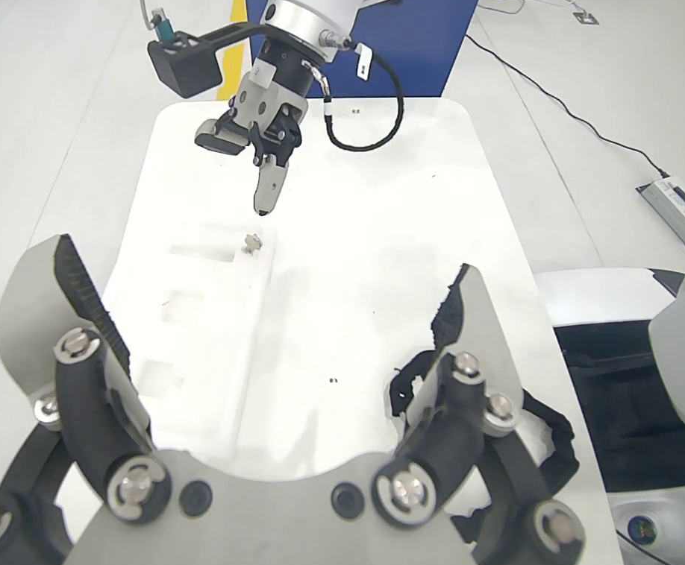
**Question:** Depth to the key located at <253, 244>, please. No need to be exact.
**Answer:** 469 mm

**Question:** Which of these is closer to the viewer: the point at <79, 288> or the point at <236, 84>?
**Answer:** The point at <79, 288>

**Question:** Please report the distance between the lens and the point at <110, 11>. No need to be exact.
**Answer:** 1710 mm

**Question:** Estimate depth: the point at <557, 73>. No need to be exact.
**Answer:** 1824 mm

**Question:** Checking: how far is the point at <273, 159> from the key located at <253, 244>? No need to be exact.
**Answer:** 174 mm

**Question:** How far is the point at <251, 402> from where the picture was taken? No need to be exact.
**Answer:** 422 mm

